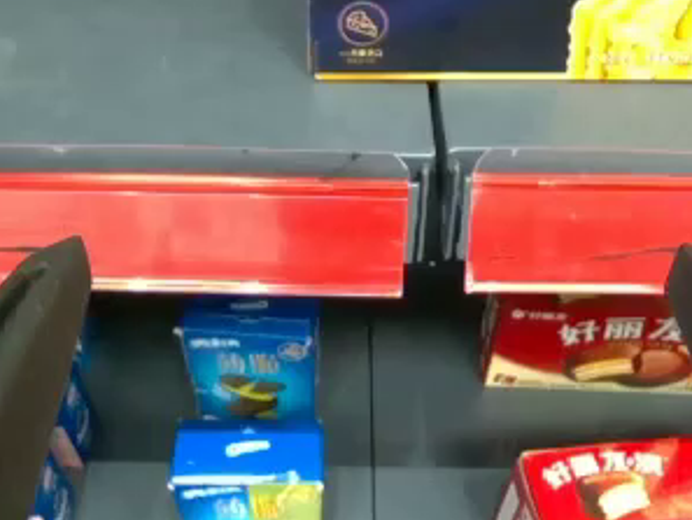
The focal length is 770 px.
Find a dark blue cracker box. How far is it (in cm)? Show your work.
Location: (248, 336)
Opposite edges: (187, 359), (315, 359)
Apparent size = 315 - 187 = 128 px
Physical size ~ 9.3 cm
Distance from the camera = focal length * physical size / apparent size = 770 * 9.3 / 128 = 55.9 cm
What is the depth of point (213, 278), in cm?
26.3
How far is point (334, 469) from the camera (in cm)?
60.7
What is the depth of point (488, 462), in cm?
60.9
